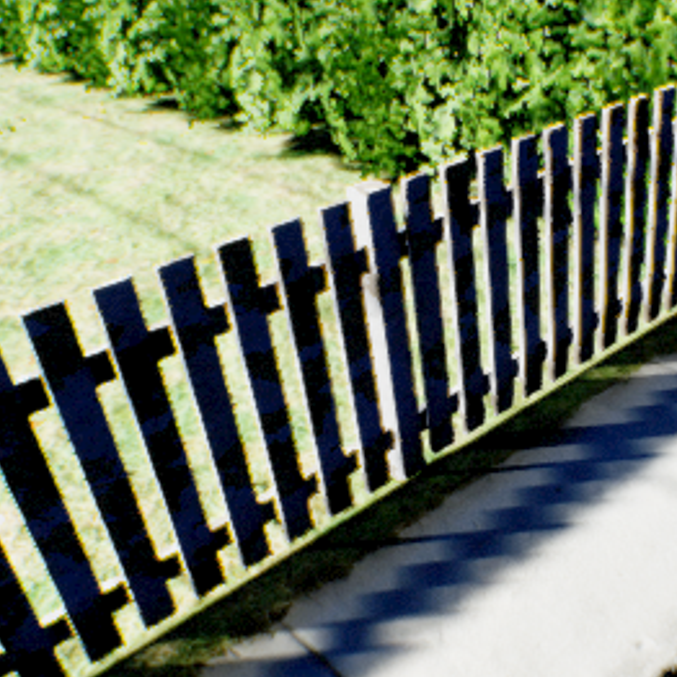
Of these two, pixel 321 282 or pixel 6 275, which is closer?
pixel 321 282

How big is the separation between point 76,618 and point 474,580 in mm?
1307

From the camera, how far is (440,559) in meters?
2.99

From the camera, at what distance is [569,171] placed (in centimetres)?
358

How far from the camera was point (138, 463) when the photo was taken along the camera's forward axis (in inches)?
158

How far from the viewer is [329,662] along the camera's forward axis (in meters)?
2.67

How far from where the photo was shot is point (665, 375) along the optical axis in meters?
3.79

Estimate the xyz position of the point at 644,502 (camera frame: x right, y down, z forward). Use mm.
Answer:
(1202, 647, 3050)

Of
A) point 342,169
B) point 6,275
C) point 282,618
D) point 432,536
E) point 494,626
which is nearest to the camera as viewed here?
point 494,626

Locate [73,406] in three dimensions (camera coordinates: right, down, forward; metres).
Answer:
(-0.74, 0.21, 2.57)

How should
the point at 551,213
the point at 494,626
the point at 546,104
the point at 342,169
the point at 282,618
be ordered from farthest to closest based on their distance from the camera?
the point at 342,169, the point at 546,104, the point at 551,213, the point at 282,618, the point at 494,626

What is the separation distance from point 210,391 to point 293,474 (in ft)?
1.72

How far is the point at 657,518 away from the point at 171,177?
6032mm

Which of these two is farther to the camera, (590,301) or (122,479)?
(590,301)

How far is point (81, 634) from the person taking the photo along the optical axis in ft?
9.30

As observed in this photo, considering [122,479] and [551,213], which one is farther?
[551,213]

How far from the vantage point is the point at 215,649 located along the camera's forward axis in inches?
111

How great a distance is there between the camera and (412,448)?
11.5 ft

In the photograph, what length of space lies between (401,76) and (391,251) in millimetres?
3310

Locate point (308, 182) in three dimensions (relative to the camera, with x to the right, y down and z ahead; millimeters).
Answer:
(-196, -1322, 7378)

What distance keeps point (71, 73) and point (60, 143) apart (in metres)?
4.00

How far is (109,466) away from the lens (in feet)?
8.86

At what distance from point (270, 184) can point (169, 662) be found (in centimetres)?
521
